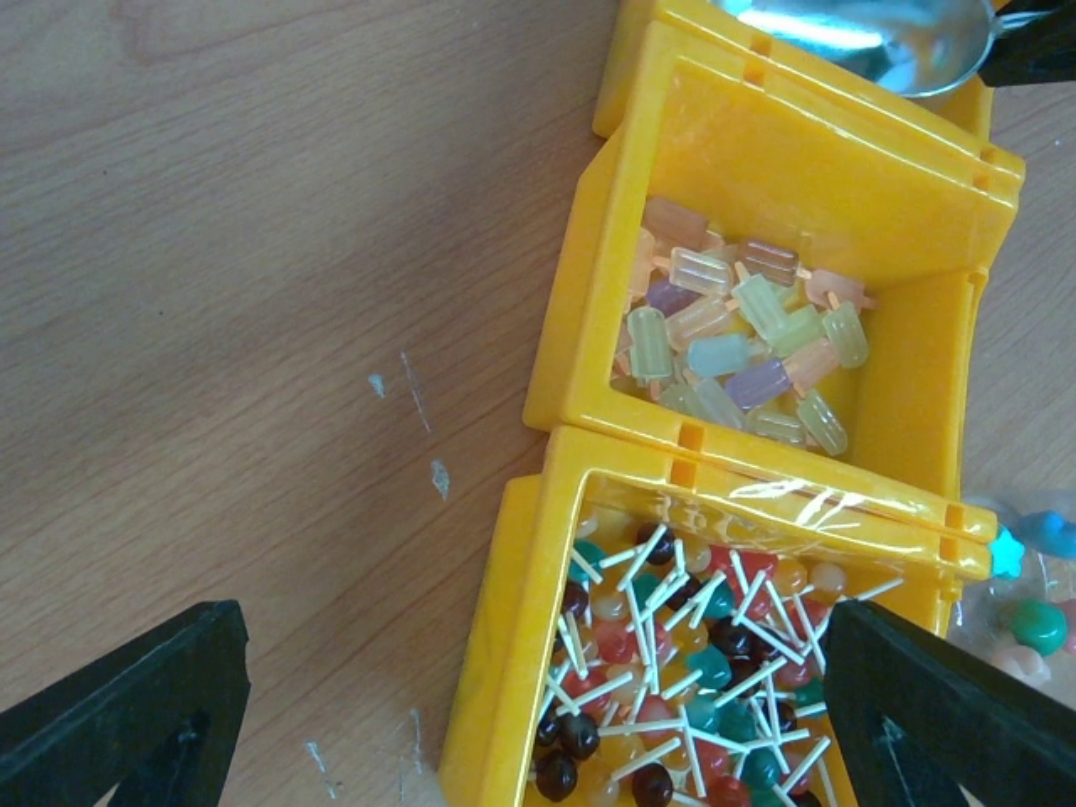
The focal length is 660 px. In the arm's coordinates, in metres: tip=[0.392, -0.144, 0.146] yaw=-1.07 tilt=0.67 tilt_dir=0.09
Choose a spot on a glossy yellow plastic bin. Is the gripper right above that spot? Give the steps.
Glossy yellow plastic bin: at (797, 167)
Going straight down, the gripper lands at: (417, 572)
Error right in the picture ≈ 0.118 m
Error up in the picture ≈ 0.136 m
Picture right, in the arm's axes = (cos(yaw), sin(yaw)) = (cos(-1.07), sin(-1.07)) = (0.480, -0.877)
Picture up, in the arm's axes = (-sin(yaw), cos(yaw)) = (0.877, 0.480)
Move = error right * picture right + error up * picture up = 0.118 * (0.480, -0.877) + 0.136 * (0.877, 0.480) = (0.176, -0.038) m
Target = tip + move = (0.392, -0.144) + (0.176, -0.038) = (0.568, -0.182) m
Length of the move = sqrt(0.176^2 + (-0.038)^2) = 0.180 m
Lined up (within 0.02 m)? 0.180 >= 0.02, so no
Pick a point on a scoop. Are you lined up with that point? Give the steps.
Scoop: at (917, 49)
Going straight down, the gripper lands at: (417, 572)
Error right in the picture ≈ 0.173 m
Error up in the picture ≈ 0.191 m
Picture right, in the arm's axes = (cos(yaw), sin(yaw)) = (cos(-1.07), sin(-1.07)) = (0.480, -0.877)
Picture up, in the arm's axes = (-sin(yaw), cos(yaw)) = (0.877, 0.480)
Move = error right * picture right + error up * picture up = 0.173 * (0.480, -0.877) + 0.191 * (0.877, 0.480) = (0.251, -0.060) m
Target = tip + move = (0.392, -0.144) + (0.251, -0.060) = (0.643, -0.204) m
Length of the move = sqrt(0.251^2 + (-0.060)^2) = 0.258 m
Lined up (within 0.02 m)? 0.258 >= 0.02, so no
